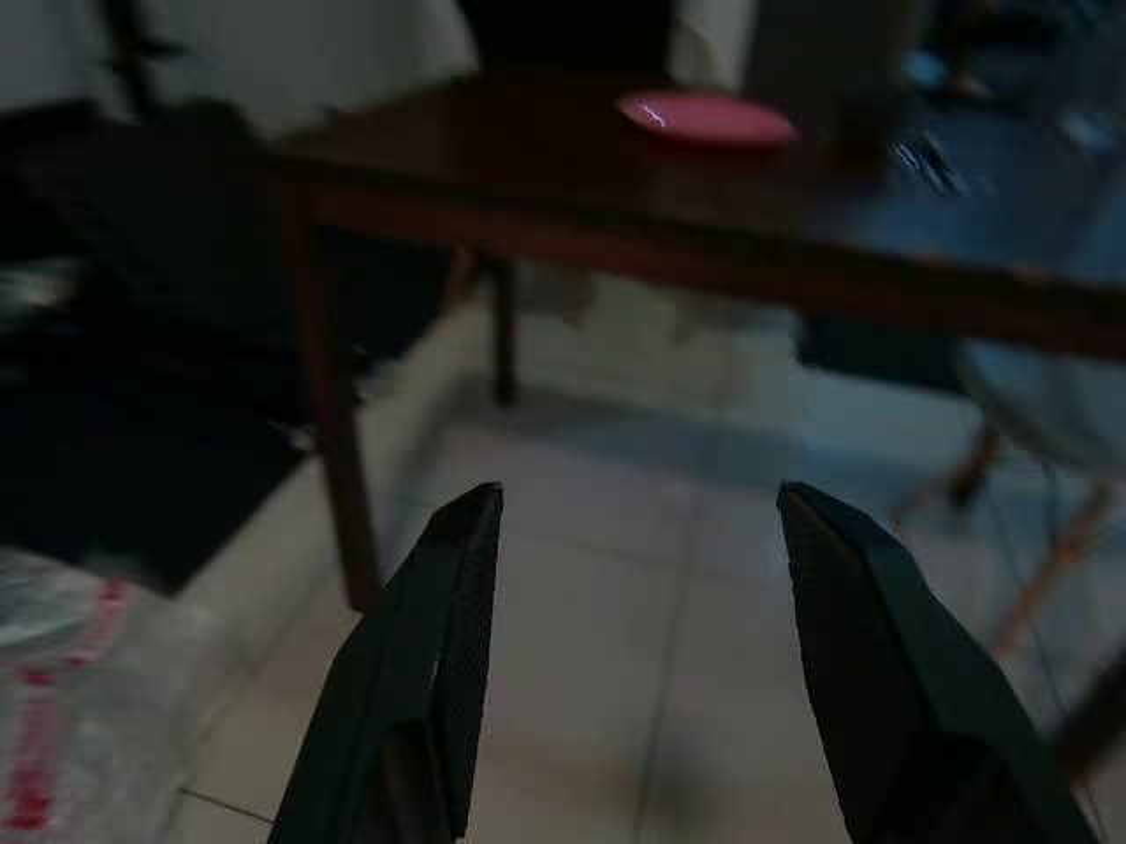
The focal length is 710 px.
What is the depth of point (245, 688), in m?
0.90
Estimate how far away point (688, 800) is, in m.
0.84
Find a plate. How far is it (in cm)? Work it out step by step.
Position in the image: (708, 118)
Opposite edges: (620, 111), (795, 130)
Span in pixels = √((795 - 620)² + (130 - 111)²) = 176 px
Actual span ≈ 21.3 cm
Distance from the camera = focal length × actual span / span in pixels = 710 × 21.3 / 176 = 85.9 cm
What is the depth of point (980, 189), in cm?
73.0
